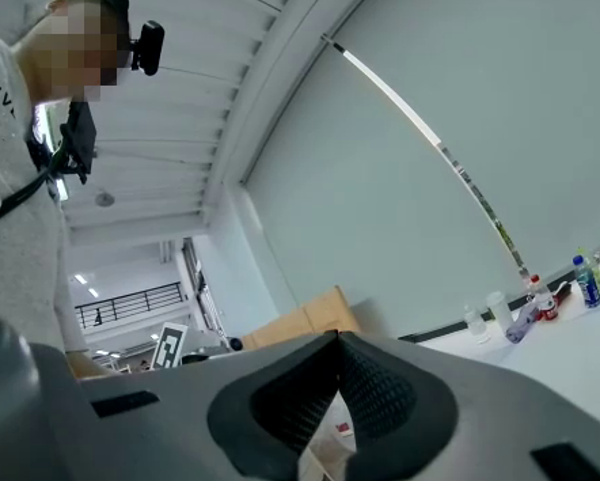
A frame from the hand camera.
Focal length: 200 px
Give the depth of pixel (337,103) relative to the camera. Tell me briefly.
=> The camera is 1.33m from pixel (337,103).
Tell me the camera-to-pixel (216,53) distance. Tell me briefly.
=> I'd estimate 1.36m.
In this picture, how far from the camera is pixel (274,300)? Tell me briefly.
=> 2.06m.
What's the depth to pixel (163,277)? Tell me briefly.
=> That's 7.55m.
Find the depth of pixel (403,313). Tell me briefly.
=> That's 1.21m.
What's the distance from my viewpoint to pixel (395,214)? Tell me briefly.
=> Roughly 1.15m from the viewpoint.
